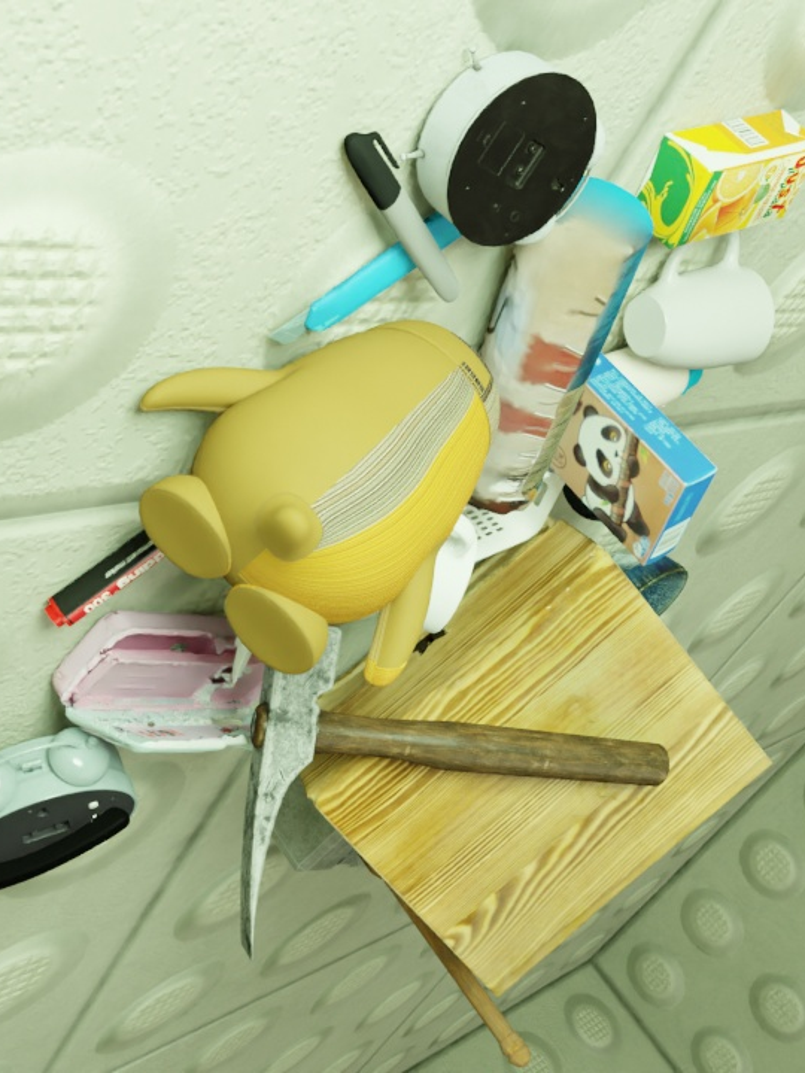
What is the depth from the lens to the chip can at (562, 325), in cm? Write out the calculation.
Edges: (616, 184), (475, 502)
Physical size across the line of sight ≈ 21.9 cm
Size in the image = √((616 - 475)² + (502 - 184)²) = 348 px
Focal length ≈ 1370 px
Depth = focal length × physical size / size in the image = 1370 × 21.9 / 348 = 86.2 cm
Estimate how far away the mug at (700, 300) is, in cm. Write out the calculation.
Edges: (622, 313), (775, 313)
Physical size across the line of sight ≈ 10.6 cm
Size in the image = 775 - 622 = 153 px
Depth = focal length × physical size / size in the image = 1370 × 10.6 / 153 = 94.9 cm
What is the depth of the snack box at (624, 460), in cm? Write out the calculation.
Edges: (604, 356), (644, 562)
Physical size across the line of sight ≈ 14.2 cm
Size in the image = √((644 - 604)² + (562 - 356)²) = 210 px
Depth = focal length × physical size / size in the image = 1370 × 14.2 / 210 = 92.6 cm
